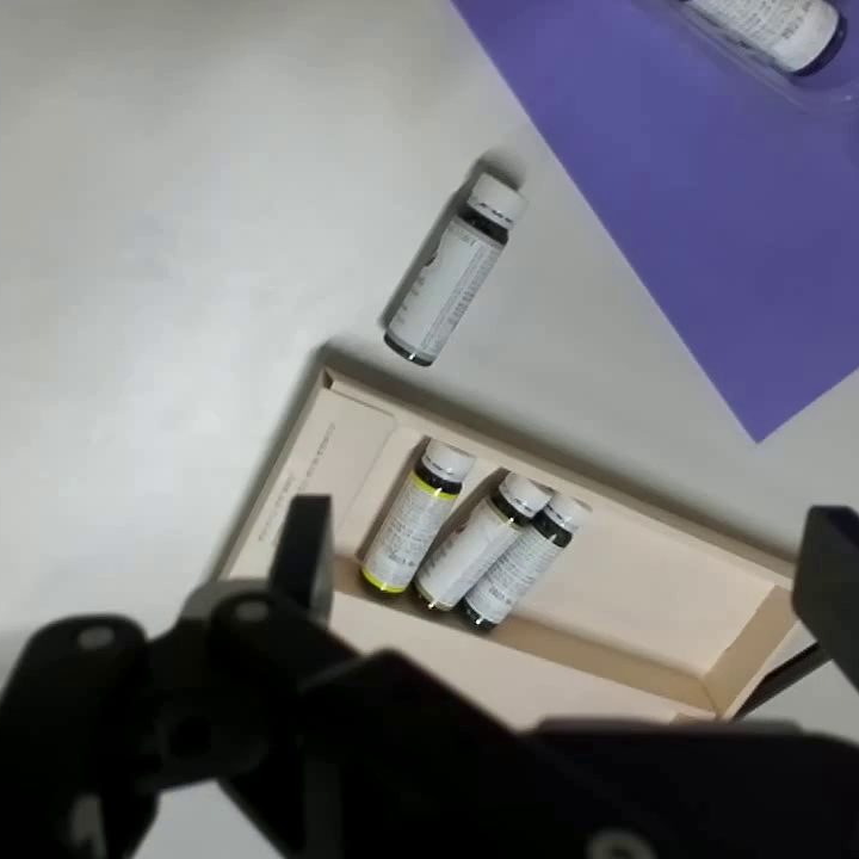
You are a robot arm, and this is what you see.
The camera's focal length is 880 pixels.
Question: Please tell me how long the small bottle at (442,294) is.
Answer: 7.8 centimetres

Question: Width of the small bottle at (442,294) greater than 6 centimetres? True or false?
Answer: false

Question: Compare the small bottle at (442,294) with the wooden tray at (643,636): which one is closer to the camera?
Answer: the small bottle

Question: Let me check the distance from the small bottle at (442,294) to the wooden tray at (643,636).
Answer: 23.7 centimetres

